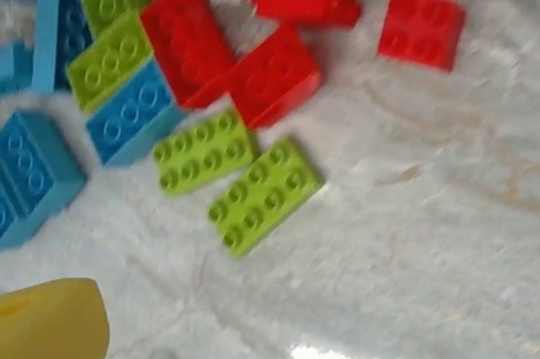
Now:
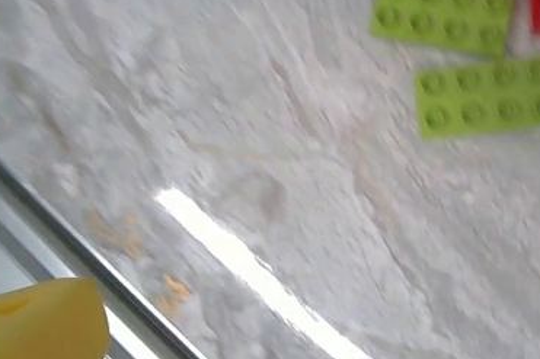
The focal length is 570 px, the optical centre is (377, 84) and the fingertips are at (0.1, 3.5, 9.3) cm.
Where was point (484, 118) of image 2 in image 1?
[262, 216]
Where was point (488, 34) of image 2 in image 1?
[233, 149]
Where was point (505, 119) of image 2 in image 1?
[276, 208]
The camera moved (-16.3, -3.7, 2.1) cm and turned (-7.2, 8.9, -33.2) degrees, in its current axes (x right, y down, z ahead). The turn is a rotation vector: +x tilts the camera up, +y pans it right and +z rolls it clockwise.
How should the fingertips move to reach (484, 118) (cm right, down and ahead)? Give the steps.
In image 1: (262, 216)
Lens distortion: small
With the camera's turn undone = (262, 216) rotated by (7.2, -8.9, 33.2) degrees = (137, 38)
Disparity in x = 137 − 484 = -347 px
Pixels from centre = 137 − 377 = -240 px
Depth = (focal length × move right − pixels from centre × move ahead) ÷ disparity = (570 × (-16.3) − (-240) × 2.1) ÷ (-347) = (-9291 − (-504)) ÷ (-347) = -8787 ÷ (-347) = 25.3 cm
Right of the camera = (x − centre x) × depth ÷ focal length = (484 − 377) × 25.3 ÷ 570 = 4.7 cm
Down from the camera = (y − centre y) × depth ÷ focal length = (118 − 84) × 25.3 ÷ 570 = 1.5 cm
From the fingertips = (right, down, depth) − fingertips = (4.7, 1.5, 25.3) − (0.1, 3.5, 9.3) = (4.6, -2.0, 16.0) cm
Between the fingers? no
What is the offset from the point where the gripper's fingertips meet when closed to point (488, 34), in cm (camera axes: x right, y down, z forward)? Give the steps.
In image 1: (233, 149)
Lens distortion: small
With the camera's turn undone = (233, 149) rotated by (7.2, -8.9, 33.2) degrees = (146, -38)
Disparity in x = 146 − 488 = -342 px
Pixels from centre = 146 − 377 = -231 px
Depth = (focal length × move right − pixels from centre × move ahead) ÷ disparity = (570 × (-16.3) − (-231) × 2.1) ÷ (-342) = (-9291 − (-485.1)) ÷ (-342) = -8805.9 ÷ (-342) = 25.7 cm
Right of the camera = (x − centre x) × depth ÷ focal length = (488 − 377) × 25.7 ÷ 570 = 5.0 cm
Down from the camera = (y − centre y) × depth ÷ focal length = (34 − 84) × 25.7 ÷ 570 = -2.3 cm
From the fingertips = (right, down, depth) − fingertips = (5.0, -2.3, 25.7) − (0.1, 3.5, 9.3) = (4.9, -5.8, 16.4) cm
Between the fingers? no
